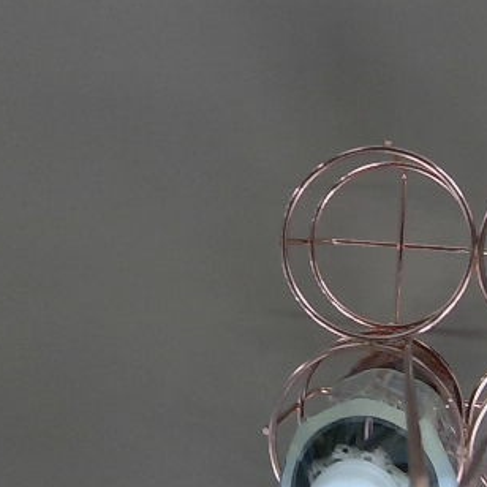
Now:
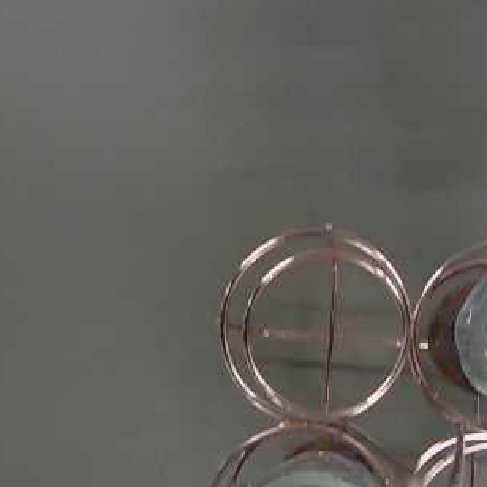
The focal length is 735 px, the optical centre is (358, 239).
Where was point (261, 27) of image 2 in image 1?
out of view
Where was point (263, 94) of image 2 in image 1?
out of view
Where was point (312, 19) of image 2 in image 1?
out of view
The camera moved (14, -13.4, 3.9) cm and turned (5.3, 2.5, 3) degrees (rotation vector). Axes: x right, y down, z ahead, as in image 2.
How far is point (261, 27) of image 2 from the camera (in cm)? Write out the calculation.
Same point in image 1: out of view, so can't triangulate
Depth by eye ≈ 50.3 cm
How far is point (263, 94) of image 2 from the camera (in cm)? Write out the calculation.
Same point in image 1: out of view, so can't triangulate
Depth by eye ≈ 49.7 cm
